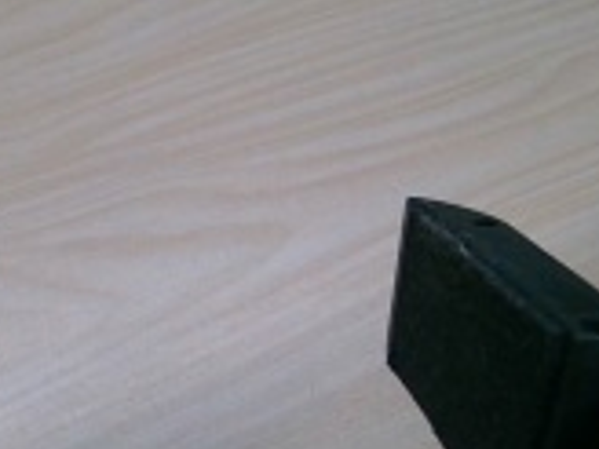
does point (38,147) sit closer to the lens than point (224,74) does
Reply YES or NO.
YES.
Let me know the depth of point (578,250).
26.1 cm.
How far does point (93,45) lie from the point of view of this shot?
28.0 cm.
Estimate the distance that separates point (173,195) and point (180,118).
3.4 cm.
